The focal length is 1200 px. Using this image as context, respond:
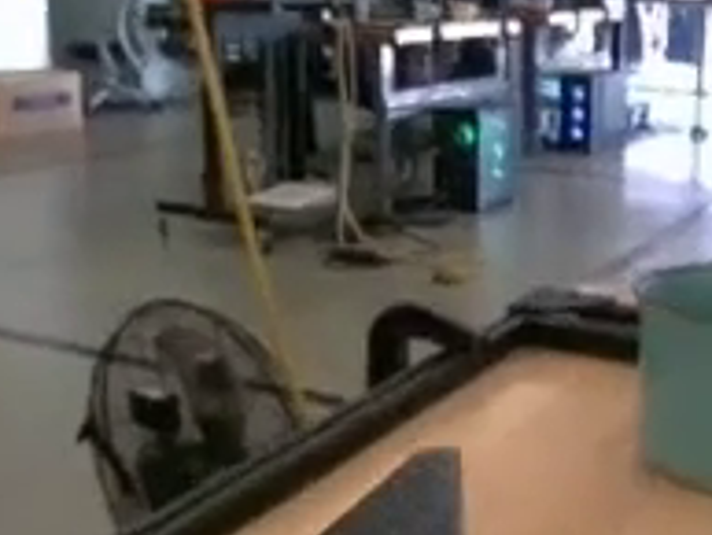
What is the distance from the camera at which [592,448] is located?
0.656 metres

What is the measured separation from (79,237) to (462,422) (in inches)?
180.53

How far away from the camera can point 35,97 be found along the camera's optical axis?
21.718ft

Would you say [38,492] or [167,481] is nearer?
[167,481]

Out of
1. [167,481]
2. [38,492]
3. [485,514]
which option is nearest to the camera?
[485,514]

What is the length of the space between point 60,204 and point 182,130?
136.8cm

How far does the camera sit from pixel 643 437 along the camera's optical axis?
63.2cm

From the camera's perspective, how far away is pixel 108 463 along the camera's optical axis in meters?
2.187

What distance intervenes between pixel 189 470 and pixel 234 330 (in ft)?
0.804

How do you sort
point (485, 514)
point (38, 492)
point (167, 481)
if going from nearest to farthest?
point (485, 514) < point (167, 481) < point (38, 492)

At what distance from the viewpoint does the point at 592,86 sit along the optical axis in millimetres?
5435

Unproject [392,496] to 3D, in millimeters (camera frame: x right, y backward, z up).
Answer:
(3, -95, -18)

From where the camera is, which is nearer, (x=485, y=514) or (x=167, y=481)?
(x=485, y=514)

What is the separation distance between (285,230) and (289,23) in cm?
87.9

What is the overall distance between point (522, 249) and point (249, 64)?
1.596m

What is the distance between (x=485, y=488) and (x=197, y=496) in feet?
0.477

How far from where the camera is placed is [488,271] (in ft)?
13.924

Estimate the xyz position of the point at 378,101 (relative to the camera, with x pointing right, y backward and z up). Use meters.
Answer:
(0.109, -5.108, 0.704)

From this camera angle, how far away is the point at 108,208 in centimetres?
552.8

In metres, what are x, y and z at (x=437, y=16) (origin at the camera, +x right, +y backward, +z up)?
(0.362, -5.148, 1.079)

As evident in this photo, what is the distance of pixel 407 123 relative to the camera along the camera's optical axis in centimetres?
529.6

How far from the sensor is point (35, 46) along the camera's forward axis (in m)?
6.735
